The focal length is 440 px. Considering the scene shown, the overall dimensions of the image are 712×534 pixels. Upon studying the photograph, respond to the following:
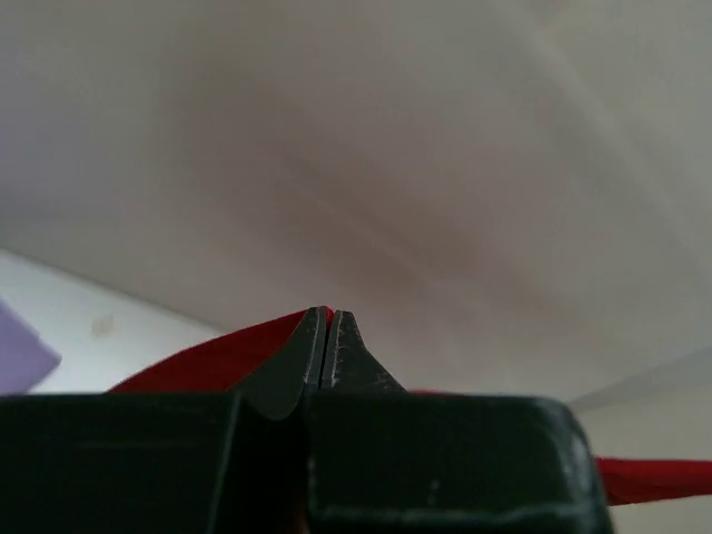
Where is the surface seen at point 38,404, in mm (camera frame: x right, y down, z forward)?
(-24, 10, 33)

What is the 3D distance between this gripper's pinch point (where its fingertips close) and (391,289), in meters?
0.47

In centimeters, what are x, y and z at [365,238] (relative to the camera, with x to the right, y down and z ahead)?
(2.2, -4.0, 53.6)

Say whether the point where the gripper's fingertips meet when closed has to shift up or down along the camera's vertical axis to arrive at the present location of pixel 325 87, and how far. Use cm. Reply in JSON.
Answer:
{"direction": "up", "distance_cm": 18.2}

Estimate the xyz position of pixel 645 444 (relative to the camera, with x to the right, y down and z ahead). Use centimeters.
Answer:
(56.1, 32.6, 81.2)

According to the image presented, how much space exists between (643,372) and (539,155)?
23.87 inches

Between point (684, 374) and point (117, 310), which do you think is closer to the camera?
point (117, 310)

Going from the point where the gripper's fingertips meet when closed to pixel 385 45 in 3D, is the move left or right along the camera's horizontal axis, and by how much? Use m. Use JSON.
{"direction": "right", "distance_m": 0.037}

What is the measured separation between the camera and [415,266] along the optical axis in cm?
57.6

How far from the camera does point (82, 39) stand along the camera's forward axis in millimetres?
358

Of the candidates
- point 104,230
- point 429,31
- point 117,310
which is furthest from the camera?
point 117,310

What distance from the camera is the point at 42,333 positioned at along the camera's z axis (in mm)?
507

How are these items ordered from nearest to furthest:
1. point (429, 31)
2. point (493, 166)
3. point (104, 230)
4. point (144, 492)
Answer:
1. point (144, 492)
2. point (429, 31)
3. point (493, 166)
4. point (104, 230)

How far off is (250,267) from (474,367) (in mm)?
449

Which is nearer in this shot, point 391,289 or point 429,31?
point 429,31

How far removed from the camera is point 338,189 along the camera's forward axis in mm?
479

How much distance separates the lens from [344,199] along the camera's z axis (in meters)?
0.49

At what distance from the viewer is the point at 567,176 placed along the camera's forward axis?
474 mm

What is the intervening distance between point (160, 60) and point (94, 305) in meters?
0.34

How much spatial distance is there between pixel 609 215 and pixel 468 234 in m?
0.17

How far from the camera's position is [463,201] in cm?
49.7

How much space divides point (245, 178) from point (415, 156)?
181mm

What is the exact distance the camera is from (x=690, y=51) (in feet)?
1.25

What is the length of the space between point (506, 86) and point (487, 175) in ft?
0.32

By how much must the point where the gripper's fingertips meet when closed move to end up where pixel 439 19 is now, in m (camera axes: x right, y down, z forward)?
(0.080, -0.221, 0.202)

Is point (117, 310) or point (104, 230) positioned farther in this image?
point (117, 310)

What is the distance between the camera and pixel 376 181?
0.47 m
